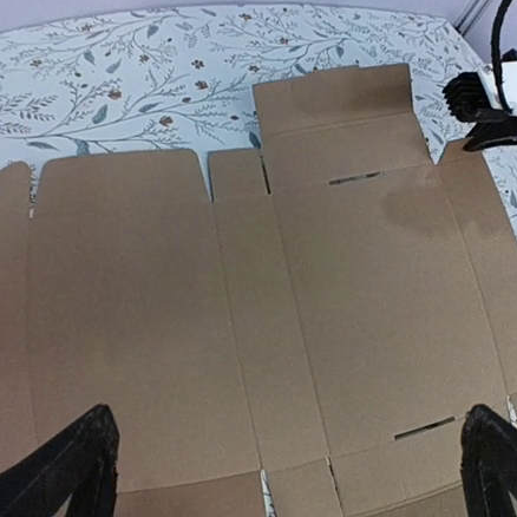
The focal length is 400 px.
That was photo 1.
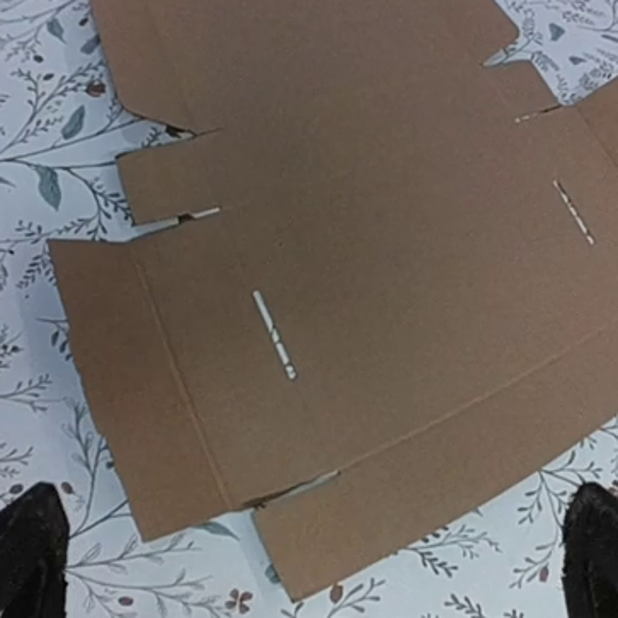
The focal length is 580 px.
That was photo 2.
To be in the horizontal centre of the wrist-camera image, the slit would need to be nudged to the left.
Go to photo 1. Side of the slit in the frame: right.
